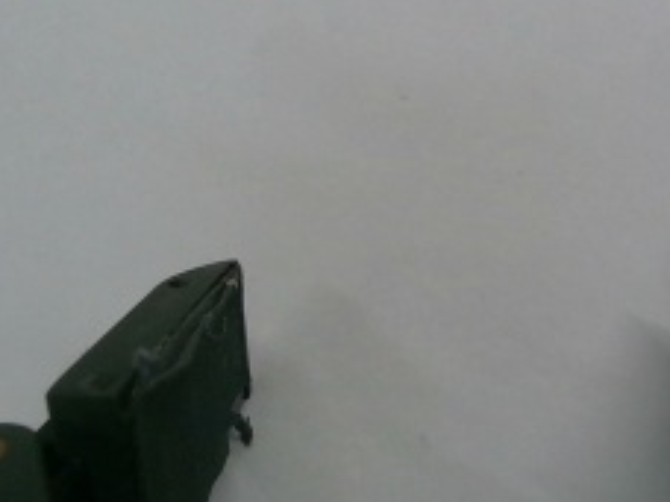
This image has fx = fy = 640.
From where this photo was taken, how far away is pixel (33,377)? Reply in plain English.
From the viewpoint of this photo, pixel (33,377) is 11.3cm away.
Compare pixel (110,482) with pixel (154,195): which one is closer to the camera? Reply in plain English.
Of the two, pixel (110,482) and pixel (154,195), the one nearest the camera is pixel (110,482).
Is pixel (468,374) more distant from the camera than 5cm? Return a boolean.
true
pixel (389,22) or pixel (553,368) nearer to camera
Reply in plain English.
Looking at pixel (389,22) and pixel (553,368), the camera sits closer to pixel (553,368).
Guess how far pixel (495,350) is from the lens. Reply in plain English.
From the lens, pixel (495,350) is about 10.6cm away.
